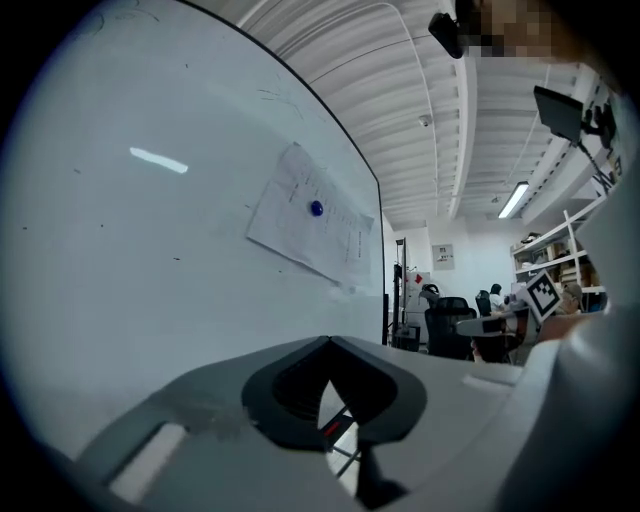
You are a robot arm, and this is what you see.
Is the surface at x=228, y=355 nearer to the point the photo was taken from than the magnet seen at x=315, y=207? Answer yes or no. Yes
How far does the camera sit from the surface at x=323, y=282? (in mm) Roughly 283 millimeters
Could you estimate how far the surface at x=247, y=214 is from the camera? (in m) Roughly 0.171 meters
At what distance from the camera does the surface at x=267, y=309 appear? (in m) Roughly 0.183 meters
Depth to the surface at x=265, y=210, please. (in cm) Roughly 19.2 centimeters
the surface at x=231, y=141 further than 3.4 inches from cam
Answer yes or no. Yes
